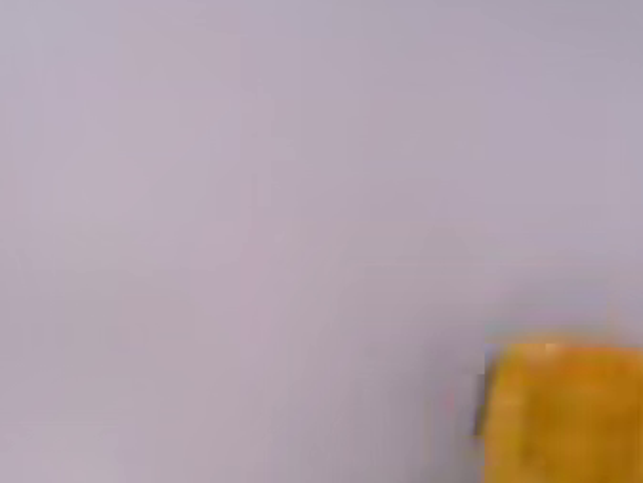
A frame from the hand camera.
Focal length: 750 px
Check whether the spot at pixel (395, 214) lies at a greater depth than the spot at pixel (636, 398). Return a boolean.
True

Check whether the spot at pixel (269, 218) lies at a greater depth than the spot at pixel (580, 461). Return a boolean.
True

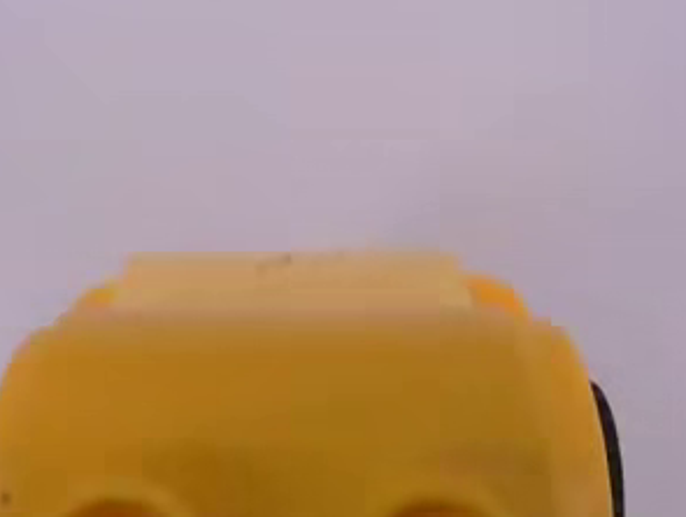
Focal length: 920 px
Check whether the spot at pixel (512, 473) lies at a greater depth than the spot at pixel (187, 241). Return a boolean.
False

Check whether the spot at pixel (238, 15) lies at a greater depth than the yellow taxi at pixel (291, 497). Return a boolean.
True

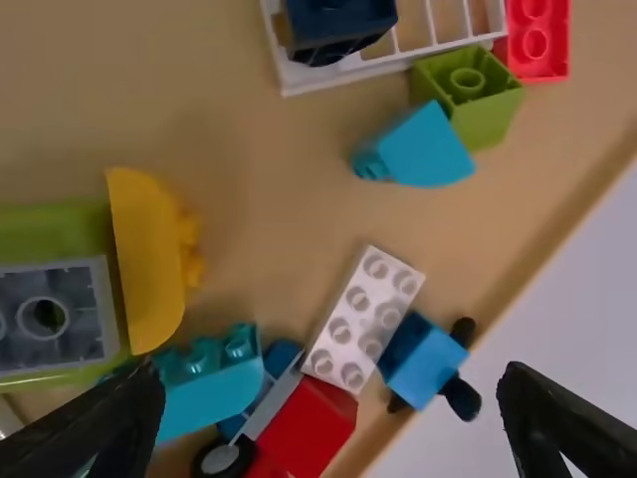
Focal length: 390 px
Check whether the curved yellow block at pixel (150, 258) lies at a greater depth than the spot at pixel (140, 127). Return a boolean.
False

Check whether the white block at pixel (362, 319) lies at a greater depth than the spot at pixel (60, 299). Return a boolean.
True

